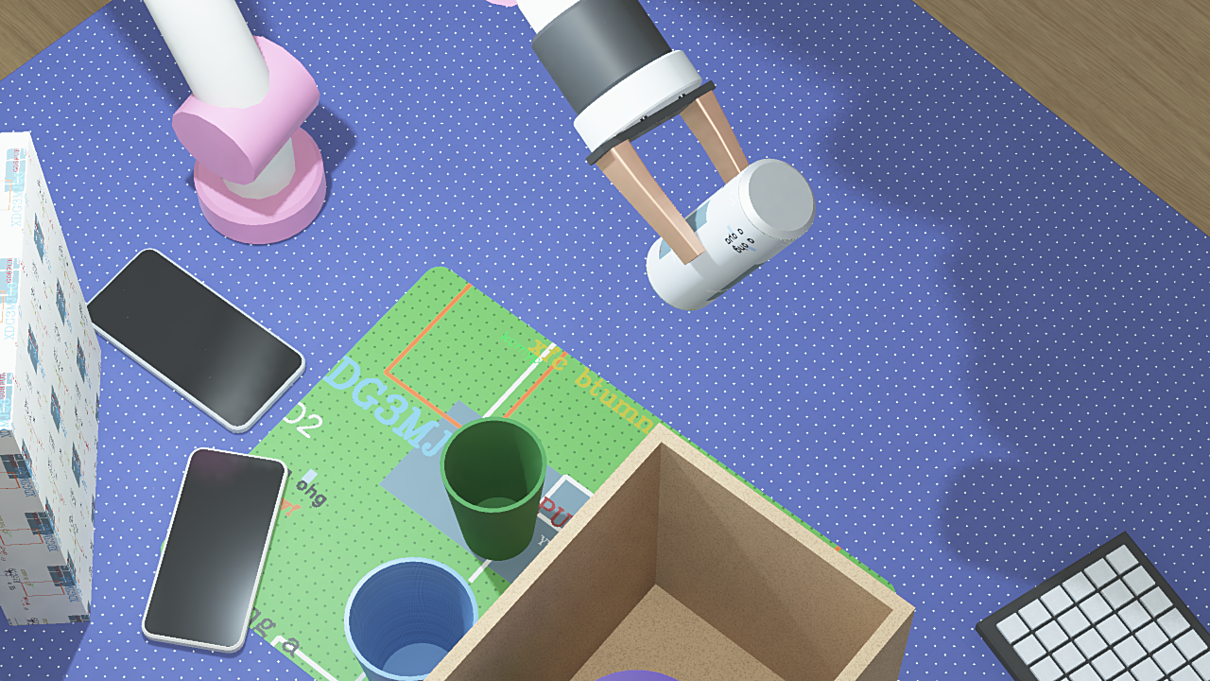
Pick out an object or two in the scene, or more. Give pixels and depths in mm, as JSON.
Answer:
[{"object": "box", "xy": [43, 405], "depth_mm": 1754}, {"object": "cup", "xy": [407, 618], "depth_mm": 1853}]

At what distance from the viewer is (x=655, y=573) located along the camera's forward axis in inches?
74.39

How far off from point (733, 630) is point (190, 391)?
17.04 inches

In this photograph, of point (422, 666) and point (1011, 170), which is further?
point (1011, 170)

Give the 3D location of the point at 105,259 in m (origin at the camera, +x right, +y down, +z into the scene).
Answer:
(-0.373, -0.060, 2.038)

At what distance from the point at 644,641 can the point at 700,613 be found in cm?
4.4

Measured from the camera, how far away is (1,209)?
5.634ft

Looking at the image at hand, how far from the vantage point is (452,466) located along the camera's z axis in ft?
6.123

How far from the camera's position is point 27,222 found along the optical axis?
1.727m

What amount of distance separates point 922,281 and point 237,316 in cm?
50.6

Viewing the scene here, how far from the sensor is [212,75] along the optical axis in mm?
1903

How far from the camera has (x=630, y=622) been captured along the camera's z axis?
189.1cm

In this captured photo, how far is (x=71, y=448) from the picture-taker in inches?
72.84

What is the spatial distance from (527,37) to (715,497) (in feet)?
1.803

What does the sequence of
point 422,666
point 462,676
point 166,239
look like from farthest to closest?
1. point 166,239
2. point 422,666
3. point 462,676

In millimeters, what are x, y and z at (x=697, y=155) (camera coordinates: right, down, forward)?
(70, -141, 2084)

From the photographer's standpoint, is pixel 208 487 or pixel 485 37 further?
pixel 485 37

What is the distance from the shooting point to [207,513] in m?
1.926
